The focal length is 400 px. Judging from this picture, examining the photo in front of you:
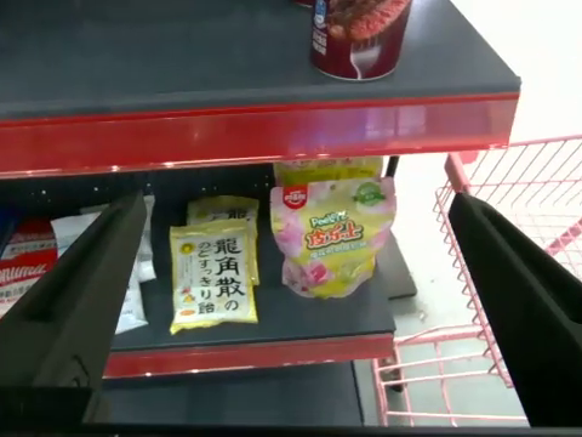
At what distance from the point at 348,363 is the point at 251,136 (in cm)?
84.5

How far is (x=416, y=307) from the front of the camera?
1.194 m

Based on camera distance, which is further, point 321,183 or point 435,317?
point 435,317

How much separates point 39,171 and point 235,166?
0.457 m

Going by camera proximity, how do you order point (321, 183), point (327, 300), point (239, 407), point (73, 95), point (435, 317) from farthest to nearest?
1. point (435, 317)
2. point (239, 407)
3. point (327, 300)
4. point (321, 183)
5. point (73, 95)

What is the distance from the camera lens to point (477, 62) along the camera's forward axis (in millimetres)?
307

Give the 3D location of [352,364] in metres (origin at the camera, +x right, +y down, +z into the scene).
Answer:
(0.149, 0.364, 0.995)

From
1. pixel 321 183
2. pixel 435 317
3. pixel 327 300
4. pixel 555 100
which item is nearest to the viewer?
pixel 321 183

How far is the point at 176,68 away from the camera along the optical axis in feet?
0.965

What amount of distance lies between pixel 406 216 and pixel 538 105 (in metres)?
0.798

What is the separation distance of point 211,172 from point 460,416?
83.5 cm

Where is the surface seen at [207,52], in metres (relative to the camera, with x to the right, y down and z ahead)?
(-0.067, -0.131, 0.311)

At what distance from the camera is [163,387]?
35.73 inches

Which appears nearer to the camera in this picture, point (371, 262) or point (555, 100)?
point (371, 262)

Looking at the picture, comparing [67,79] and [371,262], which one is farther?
[371,262]

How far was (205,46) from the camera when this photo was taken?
319 millimetres

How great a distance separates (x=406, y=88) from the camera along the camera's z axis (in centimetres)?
28.5

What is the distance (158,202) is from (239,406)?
505 millimetres

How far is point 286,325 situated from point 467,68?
0.443 m

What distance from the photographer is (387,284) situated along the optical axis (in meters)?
1.222

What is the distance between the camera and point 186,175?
71.8 centimetres

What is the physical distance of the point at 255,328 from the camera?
2.001ft

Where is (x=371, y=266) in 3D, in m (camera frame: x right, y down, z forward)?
(0.128, 0.078, 0.651)
